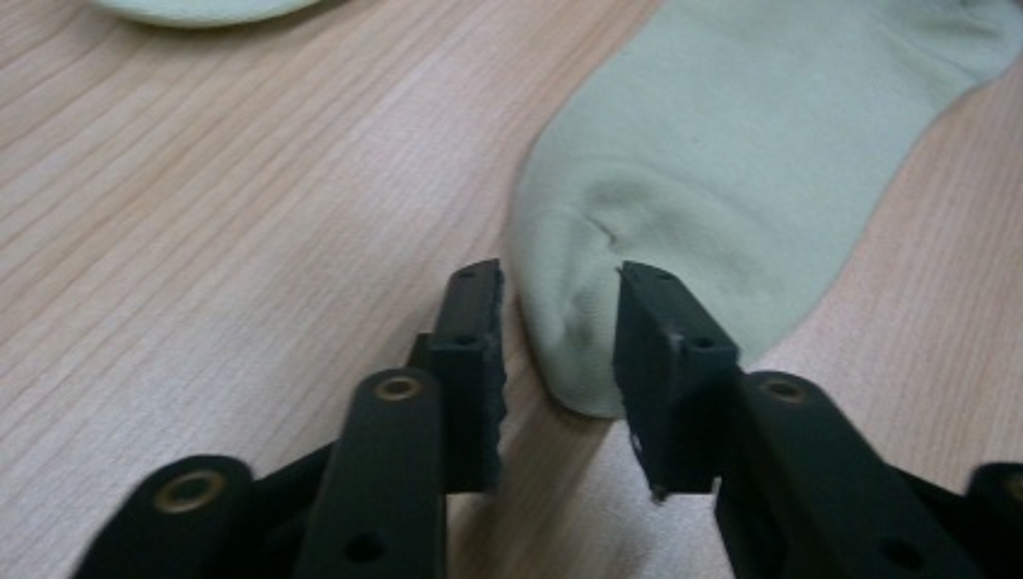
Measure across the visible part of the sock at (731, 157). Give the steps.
Real size ≈ 7.9 cm
Edge pixels: (611, 60), (849, 253)
Size in the image = sqrt((849 - 611)^2 + (253 - 60)^2) = 306 px
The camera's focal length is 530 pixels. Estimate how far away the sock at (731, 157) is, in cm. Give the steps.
Depth = focal length * real size / size in the image = 530 * 7.9 / 306 = 13.7 cm
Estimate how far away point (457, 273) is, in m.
0.094
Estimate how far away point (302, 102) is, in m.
0.129
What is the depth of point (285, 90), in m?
0.130
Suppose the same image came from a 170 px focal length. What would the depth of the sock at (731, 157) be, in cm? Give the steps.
Depth = focal length * real size / size in the image = 170 * 7.9 / 306 = 4.4 cm
